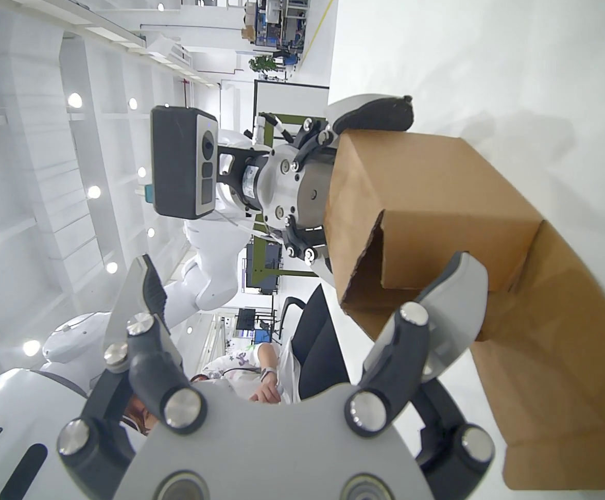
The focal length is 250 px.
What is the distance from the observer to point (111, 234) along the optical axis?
14.663 ft

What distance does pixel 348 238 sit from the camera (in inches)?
5.26

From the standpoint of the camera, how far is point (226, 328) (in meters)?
5.56

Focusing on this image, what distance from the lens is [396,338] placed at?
0.239 feet

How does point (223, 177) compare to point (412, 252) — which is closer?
point (412, 252)

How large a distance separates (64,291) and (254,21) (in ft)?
19.42

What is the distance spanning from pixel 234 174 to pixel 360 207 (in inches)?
6.03

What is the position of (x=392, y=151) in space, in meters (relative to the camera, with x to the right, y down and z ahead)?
(0.048, -0.054, 0.130)

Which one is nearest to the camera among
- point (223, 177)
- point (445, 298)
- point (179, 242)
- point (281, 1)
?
point (445, 298)

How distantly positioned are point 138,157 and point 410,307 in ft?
20.56

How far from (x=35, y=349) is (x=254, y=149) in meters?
5.28

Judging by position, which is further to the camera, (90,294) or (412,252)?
(90,294)

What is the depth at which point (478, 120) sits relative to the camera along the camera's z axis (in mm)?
141

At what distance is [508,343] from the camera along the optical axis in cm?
12.1

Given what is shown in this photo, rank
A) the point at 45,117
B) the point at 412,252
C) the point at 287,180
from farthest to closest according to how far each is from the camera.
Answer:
the point at 45,117 → the point at 287,180 → the point at 412,252

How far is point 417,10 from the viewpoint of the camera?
0.19m

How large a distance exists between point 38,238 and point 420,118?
5.38m

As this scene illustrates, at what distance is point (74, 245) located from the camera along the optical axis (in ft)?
12.55

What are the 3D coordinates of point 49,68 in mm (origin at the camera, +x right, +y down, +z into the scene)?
(-3916, -2792, 3042)

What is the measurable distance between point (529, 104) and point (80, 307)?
223.82 inches

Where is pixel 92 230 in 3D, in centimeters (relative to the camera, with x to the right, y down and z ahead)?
(-386.7, -36.1, 412.7)

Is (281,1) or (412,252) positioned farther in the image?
(281,1)

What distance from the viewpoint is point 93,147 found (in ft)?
12.78
